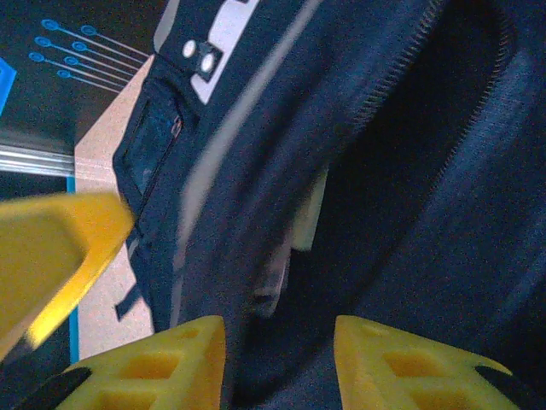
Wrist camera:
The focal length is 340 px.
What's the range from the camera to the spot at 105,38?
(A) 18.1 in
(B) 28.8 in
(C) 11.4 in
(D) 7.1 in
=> A
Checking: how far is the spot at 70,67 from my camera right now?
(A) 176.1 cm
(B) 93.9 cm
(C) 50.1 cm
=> C
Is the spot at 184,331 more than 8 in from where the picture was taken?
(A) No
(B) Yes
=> A
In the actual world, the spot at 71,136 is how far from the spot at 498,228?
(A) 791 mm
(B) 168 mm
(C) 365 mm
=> A
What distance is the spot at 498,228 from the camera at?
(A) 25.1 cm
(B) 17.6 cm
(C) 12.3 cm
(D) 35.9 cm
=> C
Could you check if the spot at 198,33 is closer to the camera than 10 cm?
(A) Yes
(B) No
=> B
